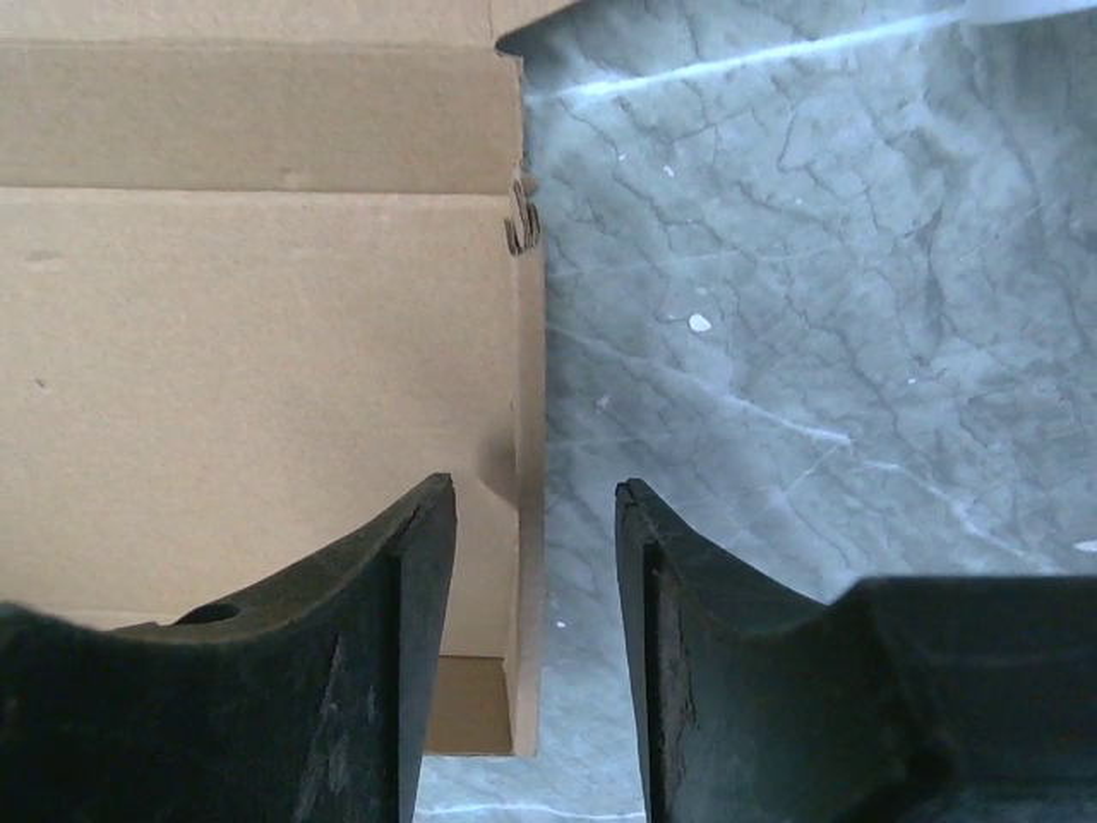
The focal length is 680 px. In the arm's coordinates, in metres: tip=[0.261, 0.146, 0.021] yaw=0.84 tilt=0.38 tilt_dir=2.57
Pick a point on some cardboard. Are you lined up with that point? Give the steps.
Cardboard: pixel (271, 266)
Going straight down, the gripper lands at: (548, 472)
Offset right in the picture ~ -0.058 m
Offset up in the picture ~ 0.044 m
Picture right, in the arm's axes = (cos(yaw), sin(yaw)) = (cos(0.84), sin(0.84)) = (0.667, 0.745)
Picture up, in the arm's axes = (-sin(yaw), cos(yaw)) = (-0.745, 0.667)
Move = offset right * picture right + offset up * picture up = -0.058 * (0.667, 0.745) + 0.044 * (-0.745, 0.667) = (-0.071, -0.014) m
Goal = tip + move = (0.261, 0.146) + (-0.071, -0.014) = (0.190, 0.132) m
Distance to move = sqrt((-0.071)**2 + (-0.014)**2) = 0.072 m
Lined up (within 0.02 m)? 0.072 >= 0.02, so no
